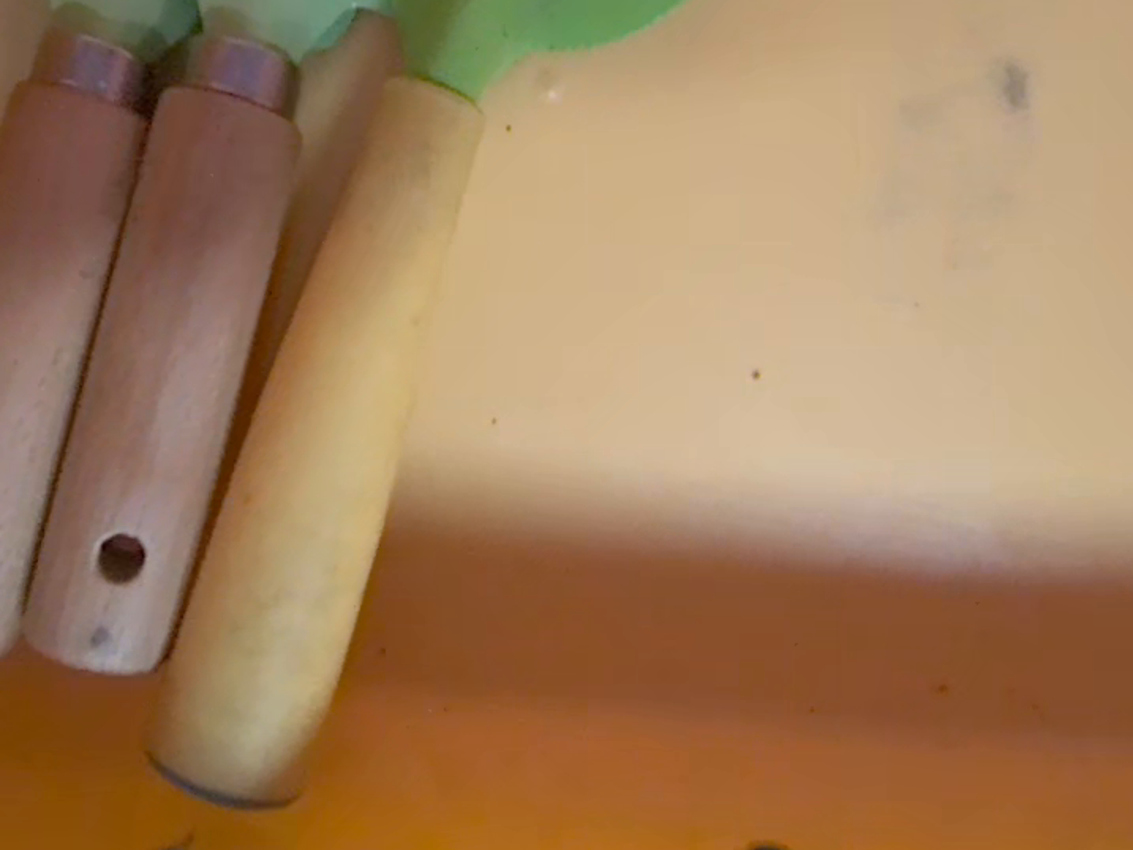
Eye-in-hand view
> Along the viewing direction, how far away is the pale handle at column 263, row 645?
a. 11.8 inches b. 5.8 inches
b. 5.8 inches
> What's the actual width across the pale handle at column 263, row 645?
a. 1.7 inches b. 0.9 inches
b. 0.9 inches
